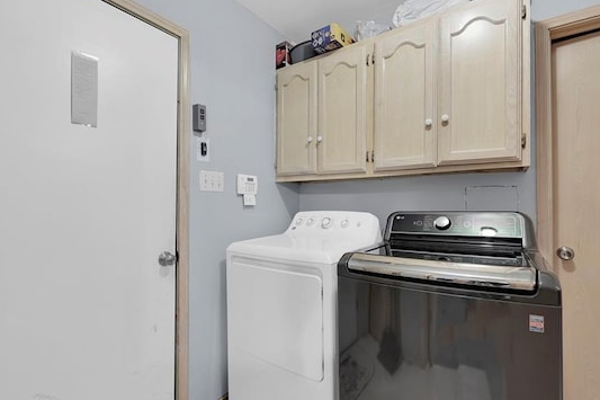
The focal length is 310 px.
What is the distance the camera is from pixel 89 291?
4.10 feet

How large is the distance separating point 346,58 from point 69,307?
1.87 m

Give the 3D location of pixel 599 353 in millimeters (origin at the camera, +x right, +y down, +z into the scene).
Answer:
(1494, 764, 1556)

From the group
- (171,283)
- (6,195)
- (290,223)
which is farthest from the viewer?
(290,223)

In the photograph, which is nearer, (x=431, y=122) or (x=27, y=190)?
(x=27, y=190)

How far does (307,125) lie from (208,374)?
5.33 ft

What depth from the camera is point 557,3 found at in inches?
61.3

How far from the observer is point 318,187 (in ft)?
7.73

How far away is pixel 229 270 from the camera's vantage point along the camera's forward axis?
5.59 ft

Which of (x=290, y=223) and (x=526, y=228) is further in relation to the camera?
(x=290, y=223)

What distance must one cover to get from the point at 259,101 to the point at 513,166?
1.51 metres

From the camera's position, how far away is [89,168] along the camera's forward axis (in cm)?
124

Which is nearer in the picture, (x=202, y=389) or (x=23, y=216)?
(x=23, y=216)

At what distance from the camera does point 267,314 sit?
1.54 m

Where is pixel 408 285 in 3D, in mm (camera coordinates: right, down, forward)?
(410, 325, 1175)

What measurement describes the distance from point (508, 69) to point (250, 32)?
149 centimetres

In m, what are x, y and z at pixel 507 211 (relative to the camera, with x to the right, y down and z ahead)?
(1.07, 0.06, 1.59)

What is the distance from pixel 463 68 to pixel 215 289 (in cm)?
176

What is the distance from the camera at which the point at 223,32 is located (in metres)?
1.82

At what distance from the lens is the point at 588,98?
156cm

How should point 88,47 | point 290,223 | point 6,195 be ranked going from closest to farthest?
point 6,195 → point 88,47 → point 290,223

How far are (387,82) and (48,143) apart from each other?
5.30 ft

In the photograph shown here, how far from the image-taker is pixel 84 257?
124 cm
